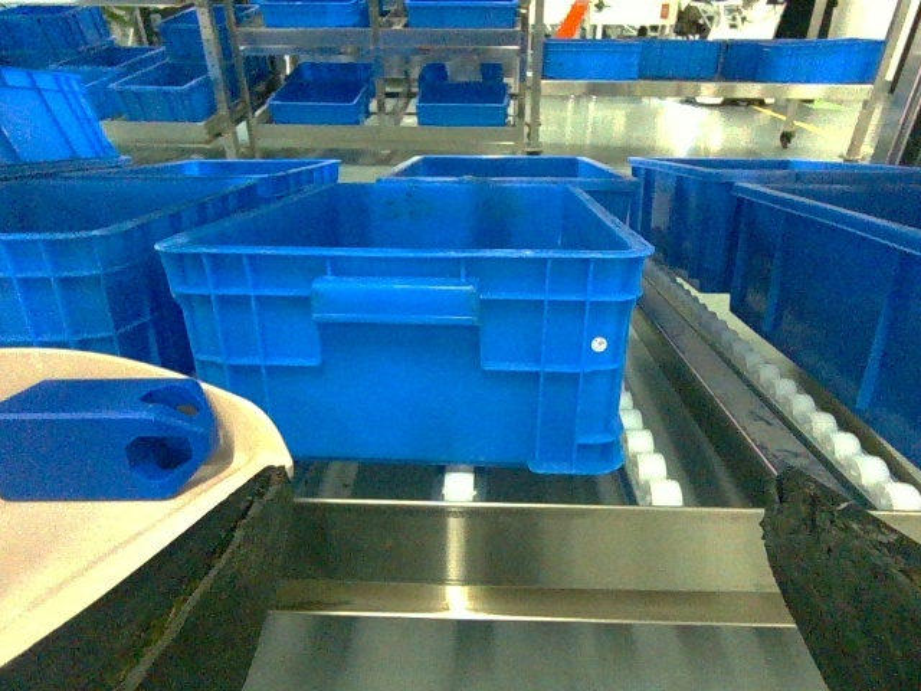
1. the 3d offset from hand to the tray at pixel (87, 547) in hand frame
left by 17.4 centimetres, down by 12.2 centimetres, forward by 9.1 centimetres
